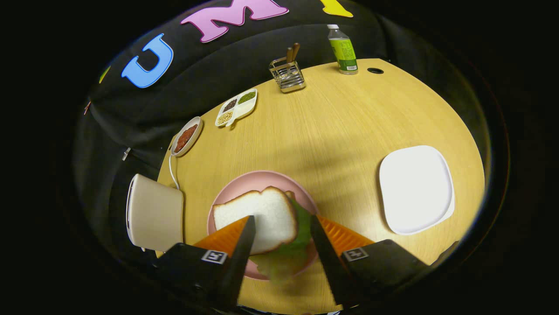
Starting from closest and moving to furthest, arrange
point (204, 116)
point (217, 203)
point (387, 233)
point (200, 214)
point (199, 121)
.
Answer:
point (387, 233), point (217, 203), point (200, 214), point (199, 121), point (204, 116)

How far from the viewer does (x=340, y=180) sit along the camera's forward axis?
206 mm

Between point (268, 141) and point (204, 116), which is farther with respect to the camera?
point (204, 116)

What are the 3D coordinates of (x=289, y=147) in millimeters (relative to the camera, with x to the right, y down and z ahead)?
(12, -36, 277)

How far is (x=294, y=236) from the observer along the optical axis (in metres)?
0.162

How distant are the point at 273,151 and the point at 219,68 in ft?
1.639

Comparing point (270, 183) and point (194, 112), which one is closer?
point (270, 183)

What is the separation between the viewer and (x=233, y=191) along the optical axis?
9.77 inches

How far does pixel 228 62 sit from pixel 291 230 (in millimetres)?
650

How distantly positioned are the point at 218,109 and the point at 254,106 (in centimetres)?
23.3

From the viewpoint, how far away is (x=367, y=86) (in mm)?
273

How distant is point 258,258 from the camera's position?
165 millimetres

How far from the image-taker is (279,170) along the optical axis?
0.261 metres

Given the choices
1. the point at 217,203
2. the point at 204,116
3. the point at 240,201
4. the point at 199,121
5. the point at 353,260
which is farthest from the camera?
the point at 204,116

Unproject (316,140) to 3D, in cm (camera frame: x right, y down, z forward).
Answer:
(6.2, -4.9, 26.0)

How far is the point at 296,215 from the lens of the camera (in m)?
0.177

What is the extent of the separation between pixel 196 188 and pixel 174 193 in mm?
70

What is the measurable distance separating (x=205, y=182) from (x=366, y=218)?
0.367m

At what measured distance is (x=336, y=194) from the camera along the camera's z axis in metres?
0.199

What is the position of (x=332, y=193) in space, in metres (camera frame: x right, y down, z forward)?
(0.074, 0.052, 0.202)

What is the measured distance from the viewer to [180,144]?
1.591ft

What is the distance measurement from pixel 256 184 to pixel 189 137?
0.463 metres

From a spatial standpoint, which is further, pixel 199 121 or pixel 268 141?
pixel 199 121
